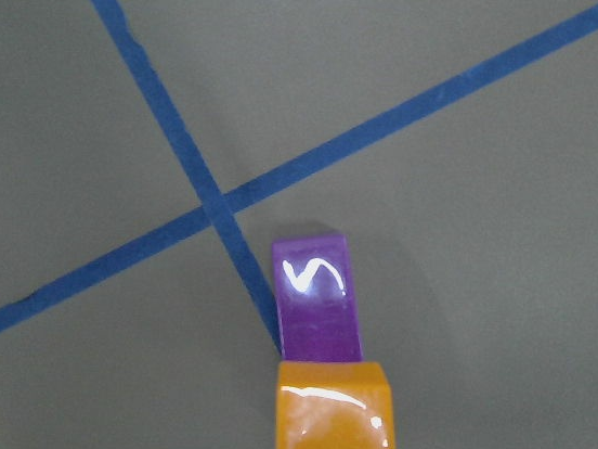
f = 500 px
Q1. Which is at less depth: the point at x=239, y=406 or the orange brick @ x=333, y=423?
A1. Going with the orange brick @ x=333, y=423.

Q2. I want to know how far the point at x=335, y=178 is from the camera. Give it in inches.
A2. The depth is 8.9 in.

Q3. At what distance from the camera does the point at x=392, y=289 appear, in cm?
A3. About 22.9 cm from the camera.

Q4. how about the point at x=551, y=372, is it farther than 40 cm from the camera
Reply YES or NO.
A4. NO

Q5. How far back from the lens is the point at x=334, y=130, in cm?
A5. I'd say 22.3 cm.

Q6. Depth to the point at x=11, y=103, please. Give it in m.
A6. About 0.220 m from the camera.

